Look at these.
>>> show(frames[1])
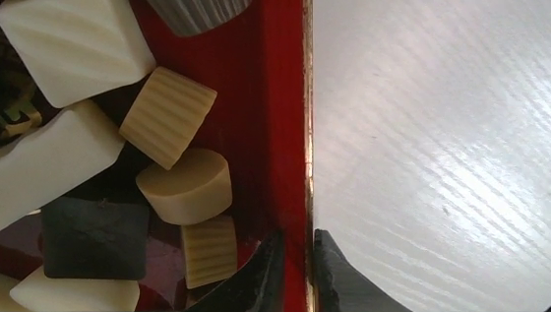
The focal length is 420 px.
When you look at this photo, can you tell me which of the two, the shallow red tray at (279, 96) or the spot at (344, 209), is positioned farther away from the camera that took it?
The spot at (344, 209)
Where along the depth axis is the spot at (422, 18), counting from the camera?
123 mm
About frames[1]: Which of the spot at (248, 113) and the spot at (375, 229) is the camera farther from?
The spot at (375, 229)
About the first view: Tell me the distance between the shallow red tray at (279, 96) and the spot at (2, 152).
68 mm
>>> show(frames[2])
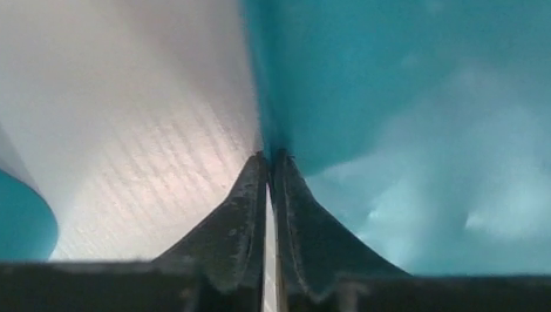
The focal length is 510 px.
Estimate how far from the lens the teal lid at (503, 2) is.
122 mm
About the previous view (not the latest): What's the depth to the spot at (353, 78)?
128 mm
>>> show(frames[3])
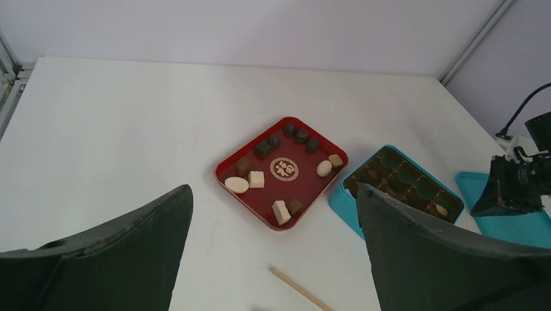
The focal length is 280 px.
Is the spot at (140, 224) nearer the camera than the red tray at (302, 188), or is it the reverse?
The spot at (140, 224)
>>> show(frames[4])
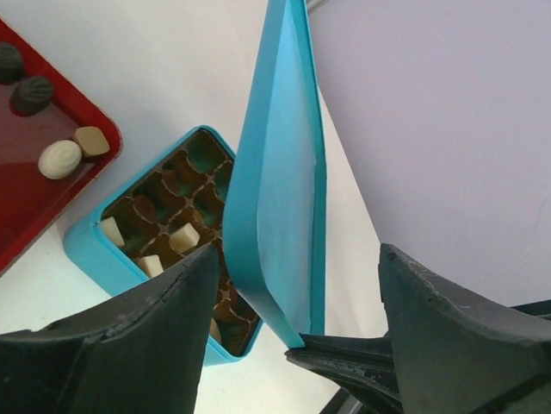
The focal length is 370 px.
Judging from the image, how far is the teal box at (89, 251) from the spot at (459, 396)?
286 mm
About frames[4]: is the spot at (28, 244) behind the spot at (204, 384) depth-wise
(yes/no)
No
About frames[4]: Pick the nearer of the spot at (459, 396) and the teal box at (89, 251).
The spot at (459, 396)
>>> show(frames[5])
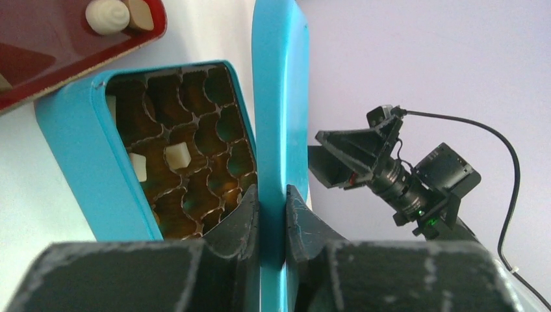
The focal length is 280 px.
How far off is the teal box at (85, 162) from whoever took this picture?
180 mm
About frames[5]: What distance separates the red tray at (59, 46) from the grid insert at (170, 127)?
98 mm
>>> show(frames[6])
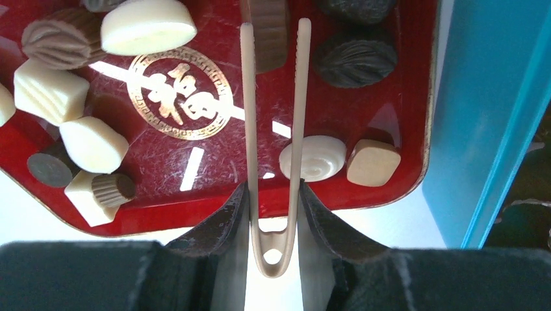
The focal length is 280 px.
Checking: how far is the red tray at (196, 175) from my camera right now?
184 mm
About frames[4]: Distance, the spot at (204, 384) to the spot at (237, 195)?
301 mm
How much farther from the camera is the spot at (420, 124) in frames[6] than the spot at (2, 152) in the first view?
30 mm
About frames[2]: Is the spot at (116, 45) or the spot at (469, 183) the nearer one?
The spot at (116, 45)
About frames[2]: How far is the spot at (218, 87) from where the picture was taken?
140 mm
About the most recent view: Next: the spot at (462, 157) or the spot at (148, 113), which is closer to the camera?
The spot at (462, 157)
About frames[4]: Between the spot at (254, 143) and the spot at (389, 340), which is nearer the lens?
The spot at (254, 143)
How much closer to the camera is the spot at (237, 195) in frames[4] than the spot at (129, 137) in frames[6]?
40 mm
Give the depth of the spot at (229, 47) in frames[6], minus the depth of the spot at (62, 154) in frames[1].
25 mm
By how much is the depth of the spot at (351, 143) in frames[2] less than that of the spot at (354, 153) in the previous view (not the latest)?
208 mm
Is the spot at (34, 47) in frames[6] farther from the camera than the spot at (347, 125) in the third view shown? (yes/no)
No
